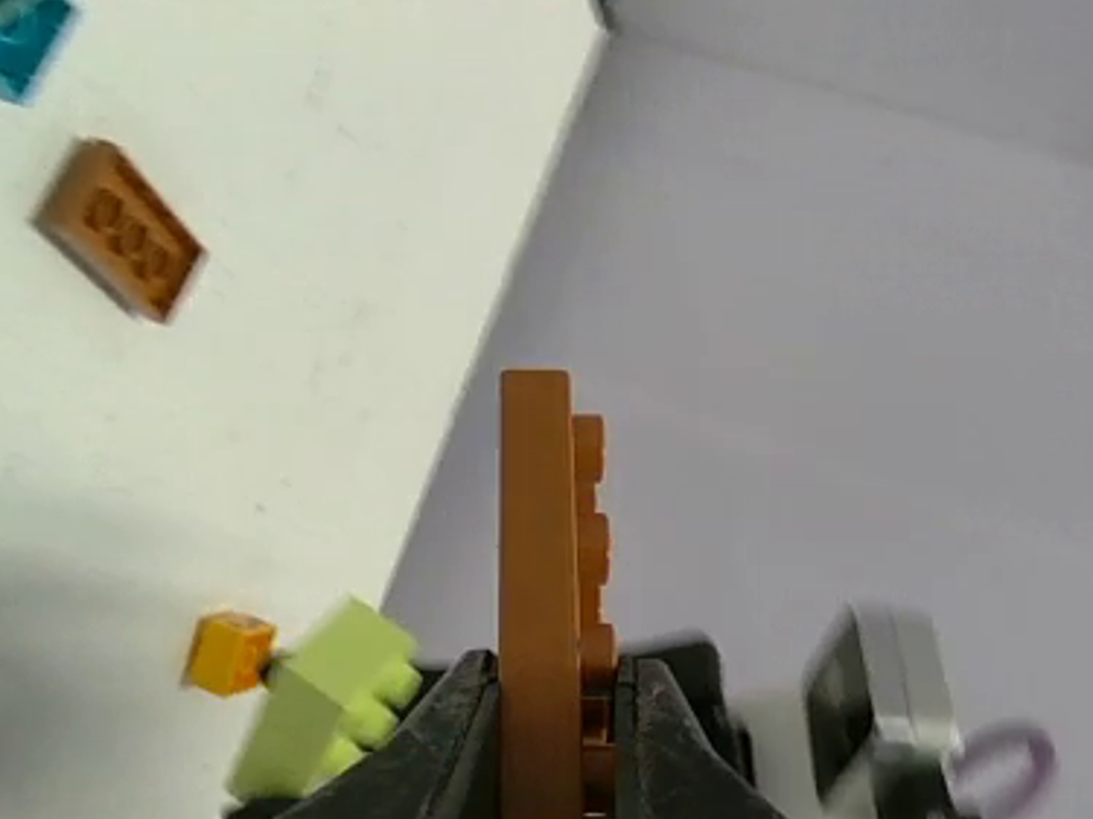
To put the orange lego seen at [109, 220] dead centre, is aiming the camera a bit more to the right the correct fix? Answer in JSON.

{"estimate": "no"}

If you covered the right half of this photo with your hand, would most of the small teal lego seen at [4, 59] still be visible? Answer in JSON.

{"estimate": "yes"}

